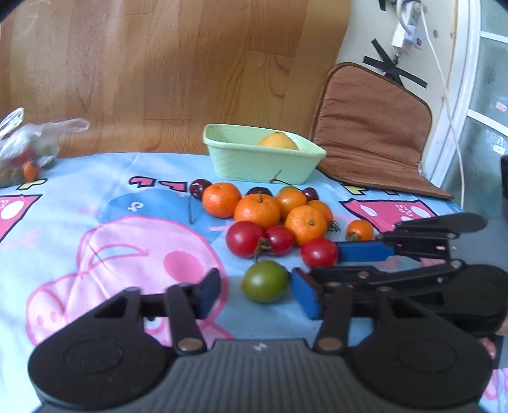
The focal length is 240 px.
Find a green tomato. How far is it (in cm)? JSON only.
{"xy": [265, 281], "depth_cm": 14.2}
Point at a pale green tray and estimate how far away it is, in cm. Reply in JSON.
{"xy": [235, 152], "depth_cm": 28.1}
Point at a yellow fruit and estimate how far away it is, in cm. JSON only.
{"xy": [277, 139], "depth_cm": 31.7}
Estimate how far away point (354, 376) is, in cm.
4.5
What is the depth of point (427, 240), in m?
0.146
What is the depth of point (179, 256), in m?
0.176
